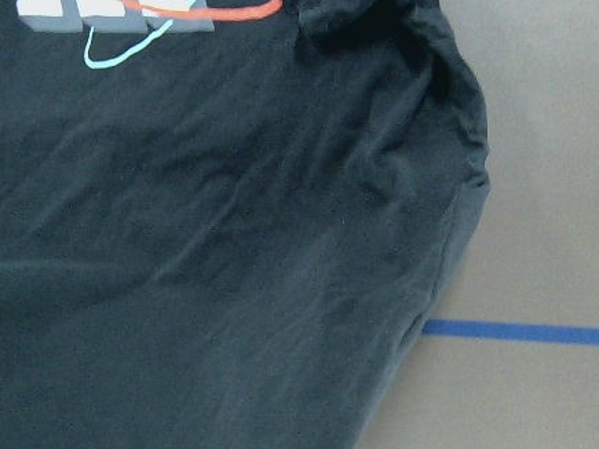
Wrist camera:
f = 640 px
From the lens, the surface at (442, 160) is about 371 millimeters away.
Straight-line distance, the surface at (485, 295) to the surface at (219, 159): 188 millimeters.
The segment joining the surface at (598, 137) and the surface at (131, 340) has a length of 320 millimeters.
The distance from the camera to the surface at (219, 159) is 421 millimeters.
The camera is separated from the surface at (131, 340) by 416 millimeters.
The straight-line distance between the surface at (103, 33) and the surface at (17, 19) is 66 millimeters.
The surface at (485, 295) appears at a camera distance of 391 millimeters.
